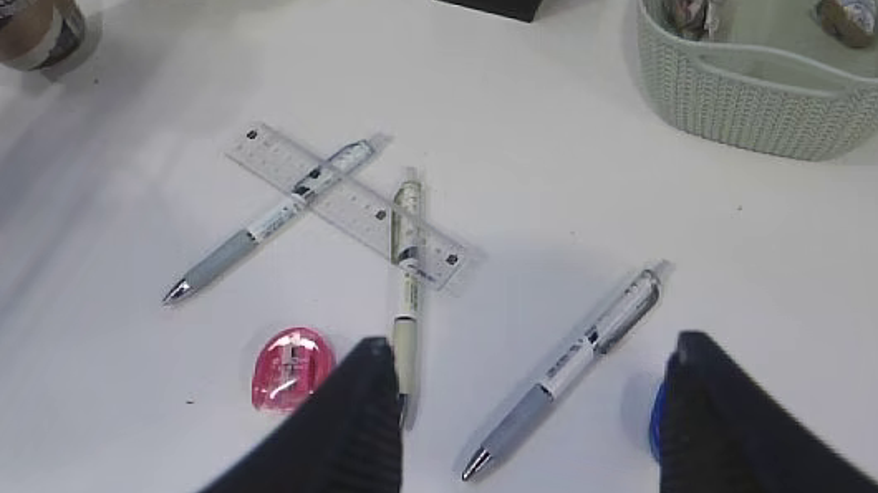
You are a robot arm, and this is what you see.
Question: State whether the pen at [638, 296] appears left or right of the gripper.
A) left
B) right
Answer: B

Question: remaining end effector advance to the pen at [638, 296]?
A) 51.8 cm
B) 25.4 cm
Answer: B

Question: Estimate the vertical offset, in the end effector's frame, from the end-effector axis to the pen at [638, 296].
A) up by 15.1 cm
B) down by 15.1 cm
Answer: B

